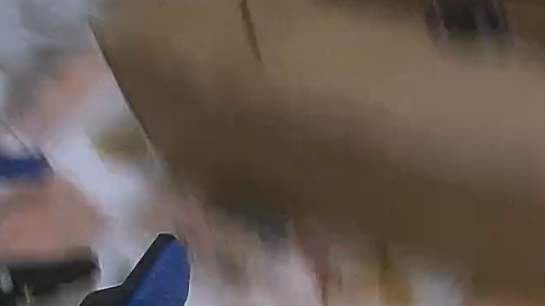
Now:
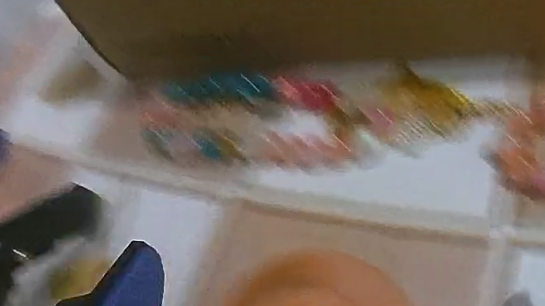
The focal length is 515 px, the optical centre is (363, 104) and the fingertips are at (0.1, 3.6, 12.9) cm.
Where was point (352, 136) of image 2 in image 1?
[329, 296]
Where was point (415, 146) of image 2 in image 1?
out of view
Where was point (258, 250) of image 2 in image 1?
out of view
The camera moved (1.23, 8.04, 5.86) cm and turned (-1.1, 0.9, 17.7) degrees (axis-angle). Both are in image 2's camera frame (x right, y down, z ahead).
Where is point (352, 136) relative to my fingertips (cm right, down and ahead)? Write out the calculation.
Same point in image 1: (329, 296)
Lens distortion: too large to triangulate
Estimated depth ≈ 18.1 cm
Right of the camera = (x − centre x) × depth ÷ focal length = (352 − 363) × 18.1 ÷ 515 = -0.4 cm
Down from the camera = (y − centre y) × depth ÷ focal length = (136 − 104) × 18.1 ÷ 515 = 1.1 cm
Offset = (right, down, depth) − fingertips = (-0.4, 1.1, 18.1) − (0.1, 3.6, 12.9) = (-0.5, -2.5, 5.2) cm
Would closing now pinch that exact spot? no
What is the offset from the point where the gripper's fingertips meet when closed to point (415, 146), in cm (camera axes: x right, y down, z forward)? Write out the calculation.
Same point in image 1: out of view, so can't triangulate
Estimated depth ≈ 17.1 cm
Right of the camera = (x − centre x) × depth ÷ focal length = (415 − 363) × 17.1 ÷ 515 = 1.7 cm
Down from the camera = (y − centre y) × depth ÷ focal length = (146 − 104) × 17.1 ÷ 515 = 1.4 cm
Offset = (right, down, depth) − fingertips = (1.7, 1.4, 17.1) − (0.1, 3.6, 12.9) = (1.6, -2.2, 4.2) cm
Would closing now pinch that exact spot? no
